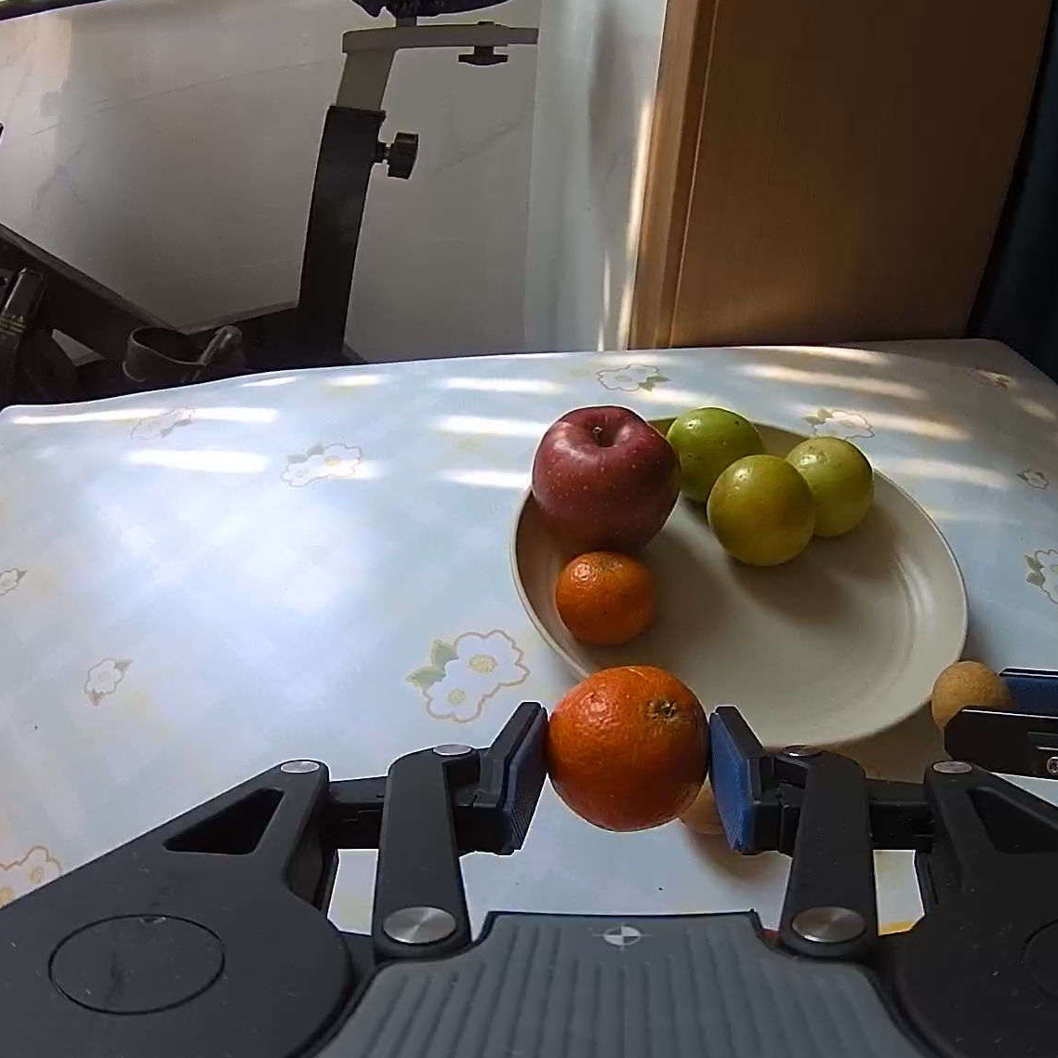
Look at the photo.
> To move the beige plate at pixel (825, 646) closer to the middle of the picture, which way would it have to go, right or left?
Left.
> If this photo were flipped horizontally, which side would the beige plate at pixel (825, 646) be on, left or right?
Left.
